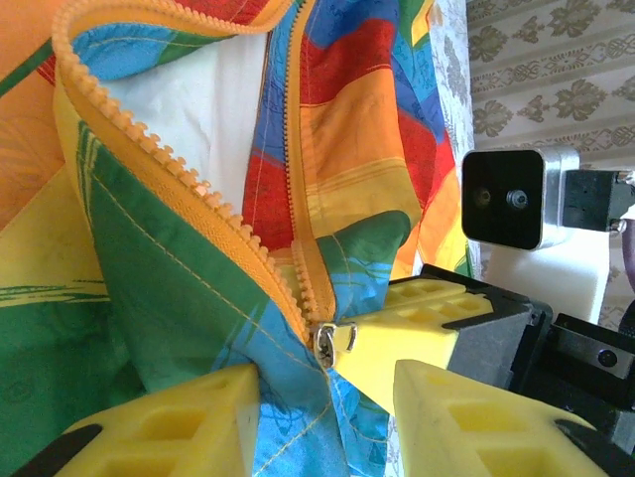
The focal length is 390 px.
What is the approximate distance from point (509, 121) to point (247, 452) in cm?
75.0

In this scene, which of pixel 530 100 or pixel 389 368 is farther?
pixel 530 100

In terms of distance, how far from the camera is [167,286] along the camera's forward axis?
3.45 inches

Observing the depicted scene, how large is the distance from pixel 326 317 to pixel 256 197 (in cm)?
9.9

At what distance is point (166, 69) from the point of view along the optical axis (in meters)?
0.16

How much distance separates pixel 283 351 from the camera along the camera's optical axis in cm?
9.6

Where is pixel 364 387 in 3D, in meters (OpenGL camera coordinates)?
(0.014, -0.047, -0.122)

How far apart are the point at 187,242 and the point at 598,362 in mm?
146

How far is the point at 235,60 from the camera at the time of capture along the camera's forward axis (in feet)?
0.63

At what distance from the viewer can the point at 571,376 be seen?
143 millimetres

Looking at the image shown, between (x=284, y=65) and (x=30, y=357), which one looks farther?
(x=284, y=65)

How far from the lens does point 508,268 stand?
0.587 feet

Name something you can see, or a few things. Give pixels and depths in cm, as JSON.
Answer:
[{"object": "orange zipper", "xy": [179, 192], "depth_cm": 8.1}]

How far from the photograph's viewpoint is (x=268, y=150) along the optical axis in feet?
0.69

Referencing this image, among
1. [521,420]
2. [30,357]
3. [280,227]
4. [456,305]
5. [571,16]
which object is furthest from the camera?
[571,16]

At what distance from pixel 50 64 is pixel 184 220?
0.09 metres

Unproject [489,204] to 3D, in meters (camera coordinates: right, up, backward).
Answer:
(0.075, 0.015, -0.171)

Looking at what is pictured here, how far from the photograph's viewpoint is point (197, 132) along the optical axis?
16.9 centimetres
